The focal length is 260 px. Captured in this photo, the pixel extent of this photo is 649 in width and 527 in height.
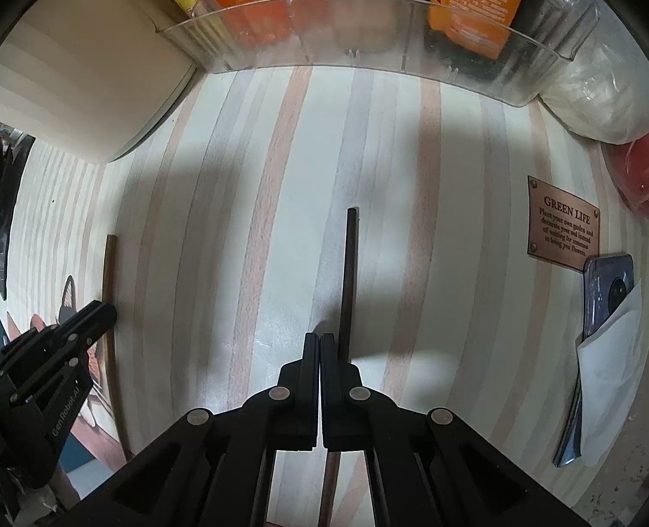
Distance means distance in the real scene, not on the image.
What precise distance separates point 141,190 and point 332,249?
5.86 inches

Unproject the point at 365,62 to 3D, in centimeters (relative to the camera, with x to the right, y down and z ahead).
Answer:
(2.7, -12.9, 13.0)

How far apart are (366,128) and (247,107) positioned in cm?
8.0

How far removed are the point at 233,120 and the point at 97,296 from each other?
0.587 feet

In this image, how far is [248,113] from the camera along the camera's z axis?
0.15m

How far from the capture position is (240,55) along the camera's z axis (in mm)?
130

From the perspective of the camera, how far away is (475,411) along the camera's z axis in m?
0.12

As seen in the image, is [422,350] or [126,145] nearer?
[422,350]

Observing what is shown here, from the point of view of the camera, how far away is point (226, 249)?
0.470ft

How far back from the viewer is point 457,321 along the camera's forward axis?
12.4cm

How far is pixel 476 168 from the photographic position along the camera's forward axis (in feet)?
0.41

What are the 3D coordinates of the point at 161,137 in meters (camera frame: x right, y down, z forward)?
(-0.124, -0.099, 0.156)

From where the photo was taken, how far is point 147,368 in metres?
0.15

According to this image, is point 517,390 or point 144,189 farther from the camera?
point 144,189

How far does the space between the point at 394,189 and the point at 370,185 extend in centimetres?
1.3

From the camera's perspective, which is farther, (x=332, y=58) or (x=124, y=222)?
(x=124, y=222)

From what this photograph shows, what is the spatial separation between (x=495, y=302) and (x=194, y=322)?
0.18 meters

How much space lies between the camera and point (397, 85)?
13.4 centimetres

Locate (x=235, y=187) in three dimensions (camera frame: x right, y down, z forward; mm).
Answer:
(-52, -45, 144)

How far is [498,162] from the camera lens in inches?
4.89

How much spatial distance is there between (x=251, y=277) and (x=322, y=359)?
0.210 feet
